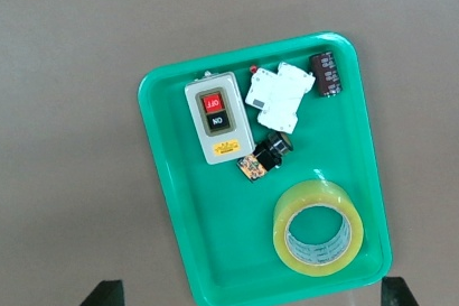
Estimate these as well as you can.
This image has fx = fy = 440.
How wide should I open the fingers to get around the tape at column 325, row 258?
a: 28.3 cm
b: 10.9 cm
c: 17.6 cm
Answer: b
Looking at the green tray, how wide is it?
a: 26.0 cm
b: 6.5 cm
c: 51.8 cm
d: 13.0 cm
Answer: a
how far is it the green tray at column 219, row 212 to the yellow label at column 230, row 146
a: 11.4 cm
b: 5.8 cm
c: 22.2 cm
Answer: a
